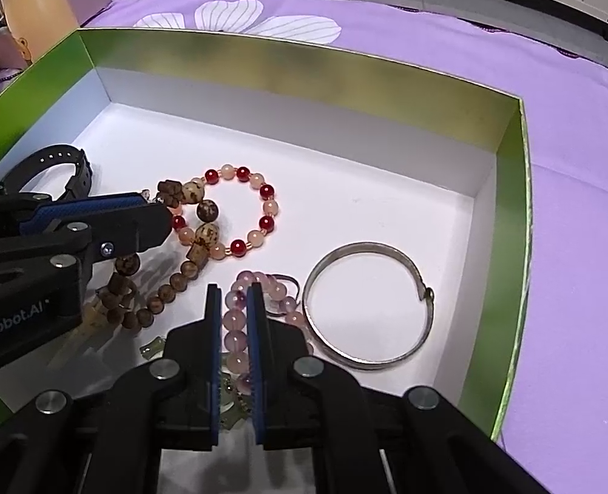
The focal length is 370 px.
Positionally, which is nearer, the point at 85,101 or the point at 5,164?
the point at 5,164

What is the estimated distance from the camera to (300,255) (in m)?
0.18

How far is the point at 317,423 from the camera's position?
72 millimetres

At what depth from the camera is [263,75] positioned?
0.18 meters

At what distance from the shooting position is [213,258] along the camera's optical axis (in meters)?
0.18

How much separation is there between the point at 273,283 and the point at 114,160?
13.8 centimetres

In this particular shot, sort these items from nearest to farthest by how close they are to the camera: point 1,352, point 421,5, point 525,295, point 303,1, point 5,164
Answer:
1. point 1,352
2. point 525,295
3. point 5,164
4. point 303,1
5. point 421,5

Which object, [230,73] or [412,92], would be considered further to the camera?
[230,73]

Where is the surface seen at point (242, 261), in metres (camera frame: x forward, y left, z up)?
(0.182, 0.030, -0.007)

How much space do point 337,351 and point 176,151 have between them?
6.06 inches

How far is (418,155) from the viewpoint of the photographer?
187mm

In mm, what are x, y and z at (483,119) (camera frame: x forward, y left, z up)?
(152, -86, 55)

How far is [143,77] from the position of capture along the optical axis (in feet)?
0.69

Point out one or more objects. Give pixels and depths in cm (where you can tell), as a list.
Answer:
- silver bangle (366, 301)
- green-walled box (509, 195): 13.1 cm
- pink bead bracelet (236, 322)

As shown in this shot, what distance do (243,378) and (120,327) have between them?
6.7 cm

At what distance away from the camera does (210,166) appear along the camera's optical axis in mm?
211

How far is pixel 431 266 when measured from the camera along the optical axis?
0.584ft

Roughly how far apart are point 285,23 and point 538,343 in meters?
0.32
